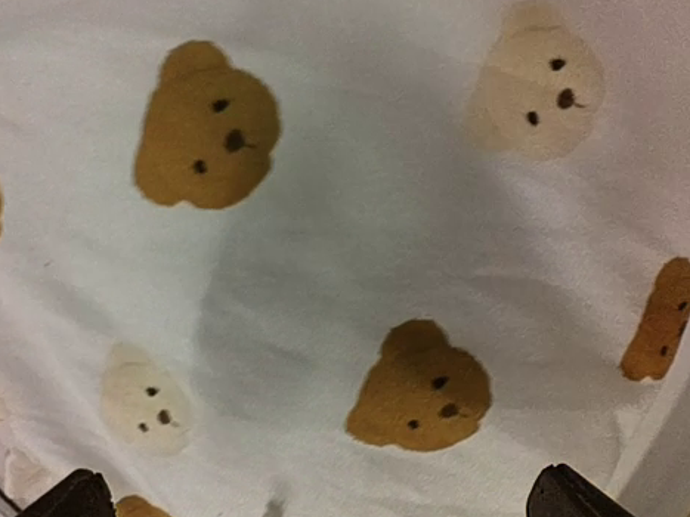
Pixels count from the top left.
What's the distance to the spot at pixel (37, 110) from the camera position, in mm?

Approximately 111 mm

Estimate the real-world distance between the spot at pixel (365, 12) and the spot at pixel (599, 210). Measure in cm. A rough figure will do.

Approximately 8 cm

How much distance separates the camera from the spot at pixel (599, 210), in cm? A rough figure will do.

Approximately 12 cm

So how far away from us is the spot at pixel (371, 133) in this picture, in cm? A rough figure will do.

Approximately 11 cm

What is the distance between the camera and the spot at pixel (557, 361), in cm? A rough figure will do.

Approximately 13 cm

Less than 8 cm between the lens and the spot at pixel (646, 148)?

No

